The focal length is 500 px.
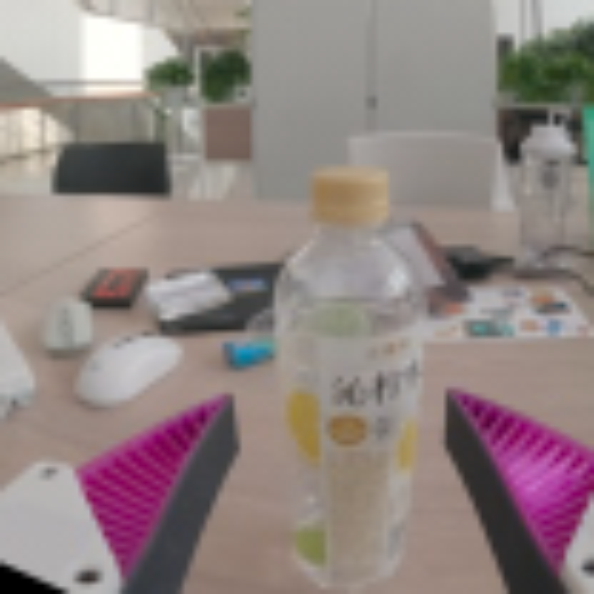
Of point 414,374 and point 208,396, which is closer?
point 414,374

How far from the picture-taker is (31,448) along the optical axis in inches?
14.05

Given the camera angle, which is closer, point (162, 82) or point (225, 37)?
point (162, 82)

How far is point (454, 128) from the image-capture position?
2830 mm

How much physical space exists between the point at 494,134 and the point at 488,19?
72.2 cm

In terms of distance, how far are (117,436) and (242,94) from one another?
3.17 m

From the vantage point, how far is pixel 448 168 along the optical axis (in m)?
1.12

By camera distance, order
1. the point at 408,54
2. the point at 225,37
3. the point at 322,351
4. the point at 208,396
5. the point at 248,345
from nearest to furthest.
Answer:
the point at 322,351 < the point at 208,396 < the point at 248,345 < the point at 408,54 < the point at 225,37

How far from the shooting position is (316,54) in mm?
2821

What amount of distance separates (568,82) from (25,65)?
12.959 feet

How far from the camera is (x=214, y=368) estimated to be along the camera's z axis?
0.49 meters

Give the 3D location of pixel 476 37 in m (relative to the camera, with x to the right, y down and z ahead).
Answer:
(1.078, -1.542, 2.577)

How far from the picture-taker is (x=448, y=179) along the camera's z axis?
1.13 metres

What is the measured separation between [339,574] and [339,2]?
3.11 meters

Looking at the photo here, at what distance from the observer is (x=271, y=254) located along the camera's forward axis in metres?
0.81

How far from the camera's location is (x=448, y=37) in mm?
2617

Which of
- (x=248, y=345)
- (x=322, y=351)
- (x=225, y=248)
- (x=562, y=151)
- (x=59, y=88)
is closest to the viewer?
(x=322, y=351)

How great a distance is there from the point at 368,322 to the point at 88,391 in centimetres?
32.6

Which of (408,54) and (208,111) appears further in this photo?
(208,111)

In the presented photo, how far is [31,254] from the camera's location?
32.99 inches

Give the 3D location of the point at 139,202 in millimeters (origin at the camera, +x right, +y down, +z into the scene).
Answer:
(-408, -230, 1231)

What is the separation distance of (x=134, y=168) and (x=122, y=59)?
3763 mm

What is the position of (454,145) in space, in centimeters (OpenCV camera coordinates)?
(36.9, -35.0, 109.6)
